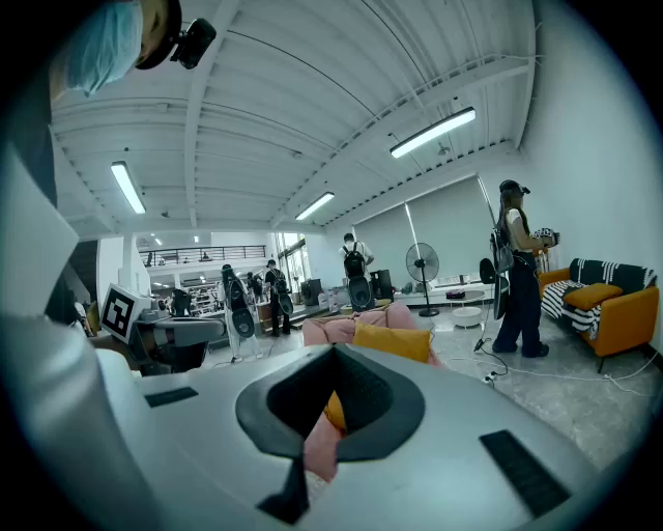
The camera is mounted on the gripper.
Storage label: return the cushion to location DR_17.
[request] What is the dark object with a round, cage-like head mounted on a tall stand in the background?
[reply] It is a standing electric fan.
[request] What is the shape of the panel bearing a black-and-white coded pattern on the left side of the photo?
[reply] Square
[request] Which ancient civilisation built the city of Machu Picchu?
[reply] Machu Picchu was built by the Inca civilisation.
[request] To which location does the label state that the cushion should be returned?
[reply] DR_17
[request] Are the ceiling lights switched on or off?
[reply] Switched on
[request] How much more remote from the camera is the spot at pixel x=218, y=182 than the chair @ x=329, y=333?
[reply] about 1.18 metres
